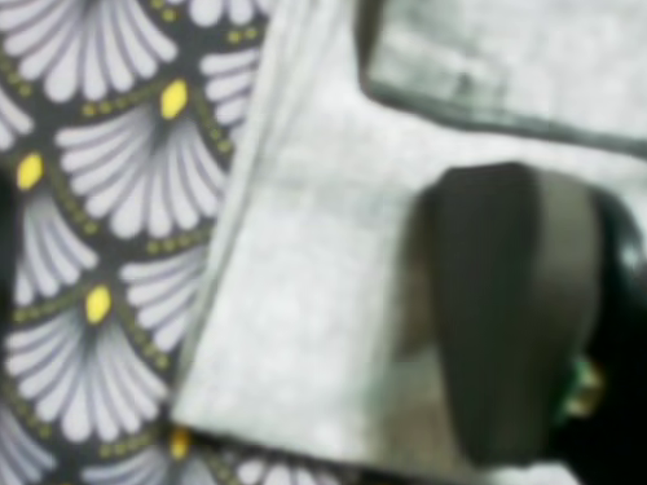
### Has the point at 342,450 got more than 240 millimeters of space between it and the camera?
No

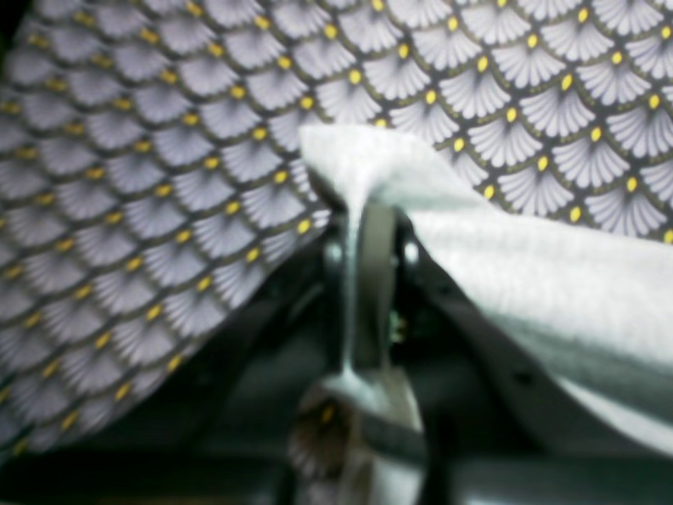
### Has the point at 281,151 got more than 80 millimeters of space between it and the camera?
Yes

